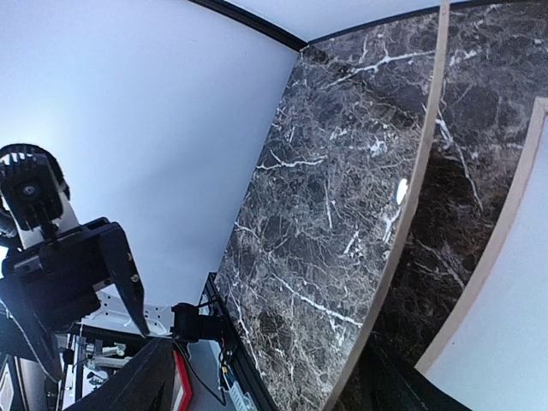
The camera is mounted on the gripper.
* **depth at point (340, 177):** 46.2 cm.
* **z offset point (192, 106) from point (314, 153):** 16.6 cm.
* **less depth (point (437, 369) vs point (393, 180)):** Point (437, 369).
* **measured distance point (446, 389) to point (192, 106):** 75.6 cm.
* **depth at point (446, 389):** 21.8 cm.
